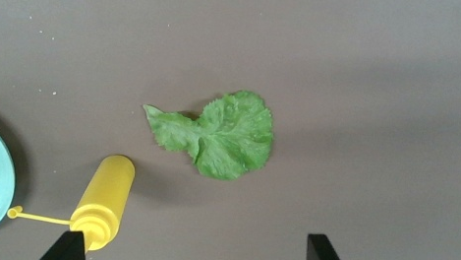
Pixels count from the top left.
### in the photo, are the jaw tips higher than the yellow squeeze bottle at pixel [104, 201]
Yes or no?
No.

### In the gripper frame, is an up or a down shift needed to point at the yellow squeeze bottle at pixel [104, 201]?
To aim directly at the yellow squeeze bottle at pixel [104, 201], the end effector must shift, in its own frame, down.

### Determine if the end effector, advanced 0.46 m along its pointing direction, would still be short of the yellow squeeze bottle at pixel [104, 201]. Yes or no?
no

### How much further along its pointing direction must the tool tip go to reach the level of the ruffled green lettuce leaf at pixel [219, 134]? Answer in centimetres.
Looks like 32 cm.

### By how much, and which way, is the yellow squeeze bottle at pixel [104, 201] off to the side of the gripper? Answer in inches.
For the yellow squeeze bottle at pixel [104, 201]: 4 in to the left.

